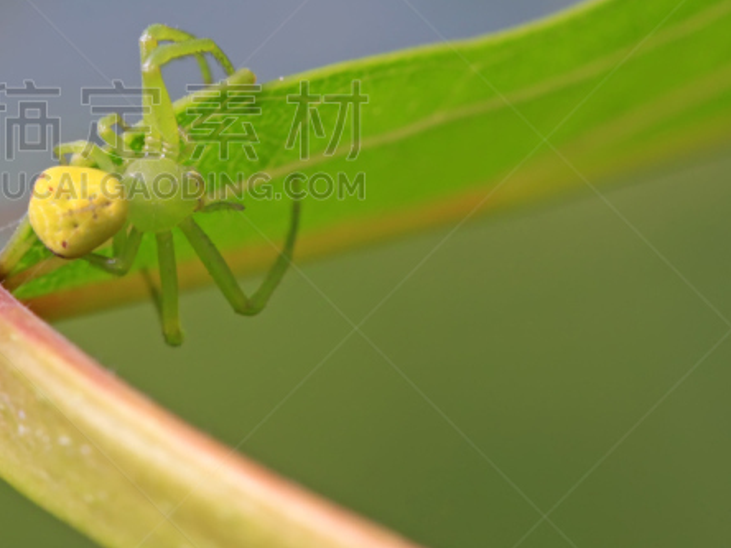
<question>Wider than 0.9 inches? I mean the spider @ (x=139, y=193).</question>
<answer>No.</answer>
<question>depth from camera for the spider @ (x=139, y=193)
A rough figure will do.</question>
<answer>Maybe 6 centimeters.</answer>
